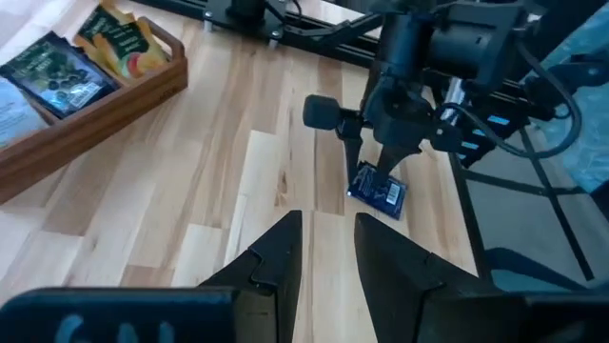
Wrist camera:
- How far left/right must the TCP travel to sit in line with the dark green tea sachet at (51, 70)?
[a] left: 267 millimetres
[b] right: 267 millimetres
- [a]
- The wooden tray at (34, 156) is to the right of the end effector, true?
[a] Yes
[b] No
- [b]
- How far in front of the end effector tip, along its axis, is the dark green tea sachet at (51, 70)?
[a] 875 millimetres
[b] 557 millimetres
[c] 225 millimetres
[d] 354 millimetres
- [c]
